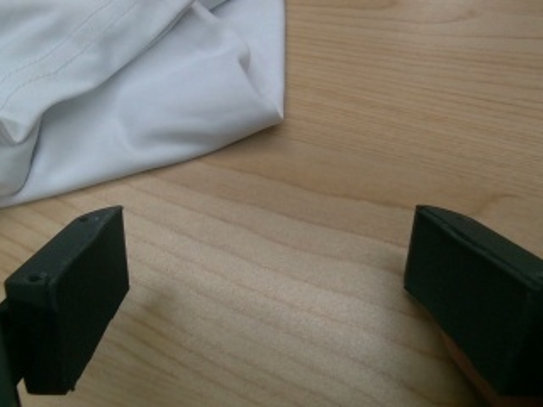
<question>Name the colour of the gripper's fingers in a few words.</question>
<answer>Black</answer>
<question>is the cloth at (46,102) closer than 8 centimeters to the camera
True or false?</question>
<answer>false</answer>
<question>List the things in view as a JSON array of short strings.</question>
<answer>["white cloth", "wood-grain surface", "two black gripper fingers"]</answer>
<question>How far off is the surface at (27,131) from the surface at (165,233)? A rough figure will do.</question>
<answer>6 centimeters or so.</answer>
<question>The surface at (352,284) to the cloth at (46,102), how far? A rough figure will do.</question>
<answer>I'd say 12 centimeters.</answer>
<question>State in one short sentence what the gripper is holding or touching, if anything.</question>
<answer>The gripper is not holding anything.</answer>
